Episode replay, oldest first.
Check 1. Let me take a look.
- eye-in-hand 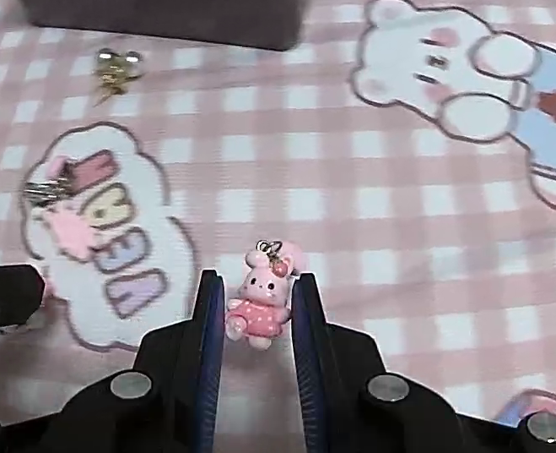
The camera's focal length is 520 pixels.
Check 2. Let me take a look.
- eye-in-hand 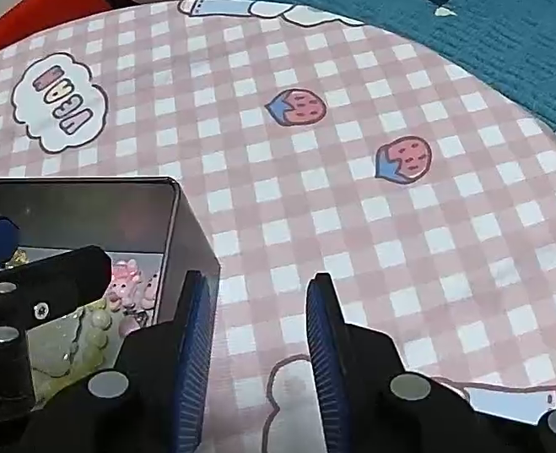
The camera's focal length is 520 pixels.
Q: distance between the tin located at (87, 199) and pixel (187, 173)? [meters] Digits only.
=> 0.075
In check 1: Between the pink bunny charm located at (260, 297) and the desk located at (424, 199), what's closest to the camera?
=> pink bunny charm
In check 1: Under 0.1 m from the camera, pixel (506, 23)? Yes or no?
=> No.
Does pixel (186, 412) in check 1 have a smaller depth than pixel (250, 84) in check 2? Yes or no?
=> Yes.
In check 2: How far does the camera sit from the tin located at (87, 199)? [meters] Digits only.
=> 0.201
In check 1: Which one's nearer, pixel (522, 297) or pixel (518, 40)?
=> pixel (522, 297)
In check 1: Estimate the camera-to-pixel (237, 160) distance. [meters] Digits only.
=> 0.191
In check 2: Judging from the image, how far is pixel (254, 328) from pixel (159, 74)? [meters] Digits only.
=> 0.171
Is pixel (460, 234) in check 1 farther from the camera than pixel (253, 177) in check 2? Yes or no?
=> No.
